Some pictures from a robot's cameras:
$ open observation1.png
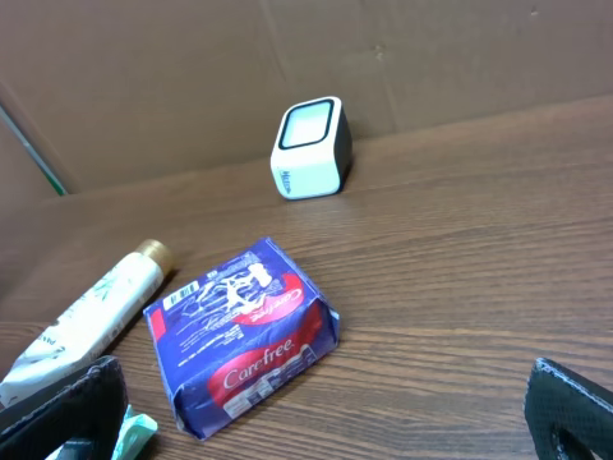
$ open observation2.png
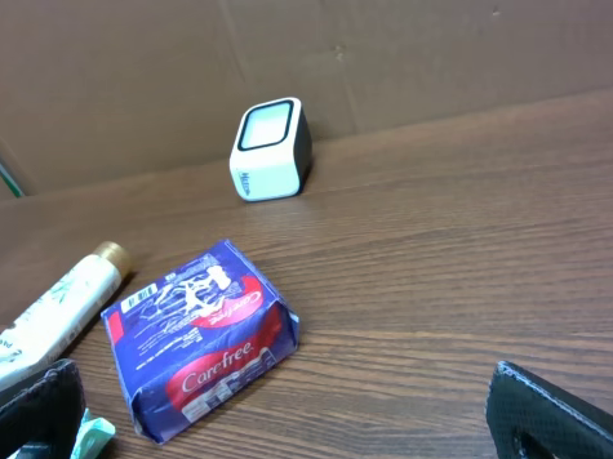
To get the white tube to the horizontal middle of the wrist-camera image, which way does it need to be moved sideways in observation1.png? right
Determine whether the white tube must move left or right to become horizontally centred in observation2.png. right
